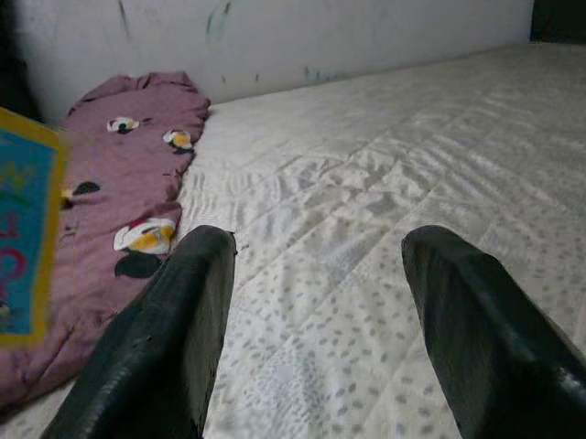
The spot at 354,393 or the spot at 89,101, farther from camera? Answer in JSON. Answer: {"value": "spot at 89,101"}
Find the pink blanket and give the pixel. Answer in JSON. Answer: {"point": [129, 175]}
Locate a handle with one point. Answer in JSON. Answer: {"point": null}
